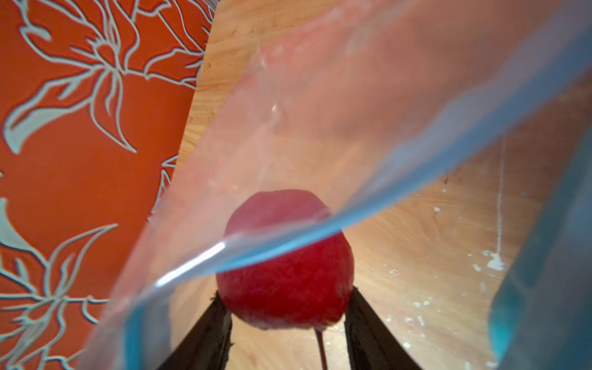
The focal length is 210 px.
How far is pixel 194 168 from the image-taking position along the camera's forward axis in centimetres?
45.7

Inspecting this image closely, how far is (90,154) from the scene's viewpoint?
41.9 cm

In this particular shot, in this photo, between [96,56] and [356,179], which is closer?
[356,179]

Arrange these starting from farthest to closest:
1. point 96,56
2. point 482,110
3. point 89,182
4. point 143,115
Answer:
point 143,115 → point 89,182 → point 96,56 → point 482,110

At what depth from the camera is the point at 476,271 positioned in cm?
18.7

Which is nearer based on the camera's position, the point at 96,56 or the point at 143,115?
the point at 96,56

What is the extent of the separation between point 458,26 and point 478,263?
9.00 inches

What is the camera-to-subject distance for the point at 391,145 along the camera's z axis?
24.3cm

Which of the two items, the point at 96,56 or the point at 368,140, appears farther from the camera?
the point at 96,56

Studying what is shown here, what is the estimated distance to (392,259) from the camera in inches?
8.85

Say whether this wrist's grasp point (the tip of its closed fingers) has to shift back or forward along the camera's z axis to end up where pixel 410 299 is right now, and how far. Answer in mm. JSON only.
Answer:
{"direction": "forward", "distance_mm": 116}

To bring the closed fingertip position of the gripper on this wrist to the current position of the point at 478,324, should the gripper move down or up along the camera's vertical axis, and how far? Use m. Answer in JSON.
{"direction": "down", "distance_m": 0.069}

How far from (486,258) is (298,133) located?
0.810ft

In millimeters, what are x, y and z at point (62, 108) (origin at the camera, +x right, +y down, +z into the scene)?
(-412, -120, 377)

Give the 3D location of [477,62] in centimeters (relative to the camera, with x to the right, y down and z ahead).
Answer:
(19.1, -11.0, 21.0)

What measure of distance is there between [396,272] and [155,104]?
1.869ft

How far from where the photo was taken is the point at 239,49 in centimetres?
43.1

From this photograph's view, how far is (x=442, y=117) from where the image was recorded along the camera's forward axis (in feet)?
0.718

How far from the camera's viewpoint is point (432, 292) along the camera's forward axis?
0.662 ft

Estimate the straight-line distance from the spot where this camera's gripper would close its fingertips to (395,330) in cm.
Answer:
18.9

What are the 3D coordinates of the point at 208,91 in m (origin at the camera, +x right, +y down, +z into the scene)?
(-0.182, -0.184, 0.471)

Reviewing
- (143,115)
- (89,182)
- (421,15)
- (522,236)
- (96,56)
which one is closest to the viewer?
(522,236)

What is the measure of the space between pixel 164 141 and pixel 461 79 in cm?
57.9

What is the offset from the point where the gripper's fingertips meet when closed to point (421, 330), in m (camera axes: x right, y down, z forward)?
(0.130, 0.088, 0.107)

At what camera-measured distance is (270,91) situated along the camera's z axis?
36.4cm

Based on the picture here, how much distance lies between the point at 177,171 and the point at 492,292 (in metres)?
0.552

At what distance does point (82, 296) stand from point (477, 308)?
2.263 feet
